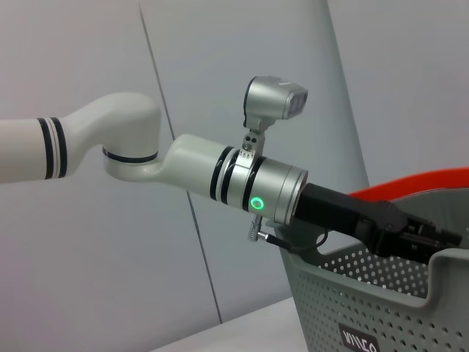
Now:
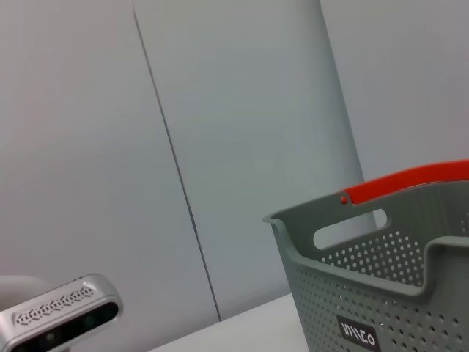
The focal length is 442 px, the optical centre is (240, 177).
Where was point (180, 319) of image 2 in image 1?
[181, 321]
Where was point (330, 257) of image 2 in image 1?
[332, 262]
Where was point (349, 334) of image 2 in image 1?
[351, 343]
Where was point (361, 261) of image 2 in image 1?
[364, 267]
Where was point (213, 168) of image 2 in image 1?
hidden
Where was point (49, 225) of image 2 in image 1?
[52, 224]
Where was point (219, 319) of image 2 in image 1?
[220, 321]
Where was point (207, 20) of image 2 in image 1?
[213, 22]
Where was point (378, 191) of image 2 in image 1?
[382, 196]
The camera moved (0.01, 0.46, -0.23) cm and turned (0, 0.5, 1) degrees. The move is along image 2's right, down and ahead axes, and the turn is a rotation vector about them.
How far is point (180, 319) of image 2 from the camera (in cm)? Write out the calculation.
Same point in image 1: (181, 321)
Lens distortion: small
Without the rotation = (181, 321) rotated by (0, -0.5, -1) degrees = (180, 322)
Shift in y = 322 - 319 = 3 px, too small to triangulate
Depth by eye ≈ 80.7 cm
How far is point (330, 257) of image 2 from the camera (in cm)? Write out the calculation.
Same point in image 1: (332, 262)
Lens distortion: small
Without the rotation = (332, 262) rotated by (0, -0.5, -1) degrees = (329, 260)
Shift in y = 260 - 257 = 3 px, too small to triangulate
Depth by eye ≈ 56.8 cm
